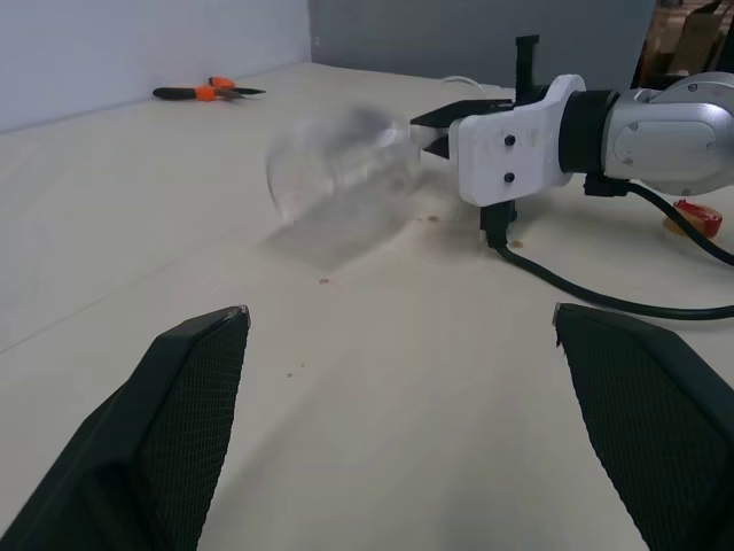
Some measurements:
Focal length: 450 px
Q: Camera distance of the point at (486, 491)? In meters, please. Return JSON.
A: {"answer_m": 0.147}
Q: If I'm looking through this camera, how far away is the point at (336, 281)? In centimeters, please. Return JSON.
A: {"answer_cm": 25.5}
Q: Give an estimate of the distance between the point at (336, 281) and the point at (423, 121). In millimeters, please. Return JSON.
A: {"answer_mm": 141}
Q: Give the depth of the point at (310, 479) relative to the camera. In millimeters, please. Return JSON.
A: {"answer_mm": 154}
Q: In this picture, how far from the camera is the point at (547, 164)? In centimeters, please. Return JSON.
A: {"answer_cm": 25.5}
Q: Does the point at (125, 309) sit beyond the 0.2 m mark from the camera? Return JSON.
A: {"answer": true}
